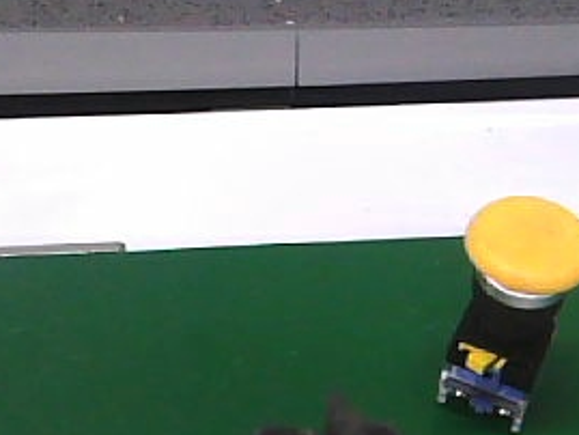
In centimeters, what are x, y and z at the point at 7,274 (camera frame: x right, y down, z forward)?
(-10.4, 2.1, 39.7)

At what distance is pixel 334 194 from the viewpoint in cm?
53.5

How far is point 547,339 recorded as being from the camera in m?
0.331

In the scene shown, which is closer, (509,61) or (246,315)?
(246,315)

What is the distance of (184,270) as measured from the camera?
0.402 metres

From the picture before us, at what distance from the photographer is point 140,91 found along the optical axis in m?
0.579

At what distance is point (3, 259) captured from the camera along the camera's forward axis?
402 millimetres

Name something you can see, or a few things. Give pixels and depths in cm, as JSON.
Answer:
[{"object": "white table", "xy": [278, 171], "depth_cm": 54.6}]

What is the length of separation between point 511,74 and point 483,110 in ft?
0.089

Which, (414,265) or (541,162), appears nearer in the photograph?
(414,265)

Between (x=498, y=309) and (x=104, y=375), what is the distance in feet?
0.450

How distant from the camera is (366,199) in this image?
1.750 feet

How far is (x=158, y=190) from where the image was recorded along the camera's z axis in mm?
532

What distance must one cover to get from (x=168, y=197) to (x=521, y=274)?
257mm

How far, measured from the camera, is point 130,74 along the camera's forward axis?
0.569 meters

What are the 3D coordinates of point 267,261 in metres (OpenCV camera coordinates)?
(-0.008, 0.017, 0.405)

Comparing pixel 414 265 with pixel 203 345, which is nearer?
pixel 203 345

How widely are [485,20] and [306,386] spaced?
0.866 feet
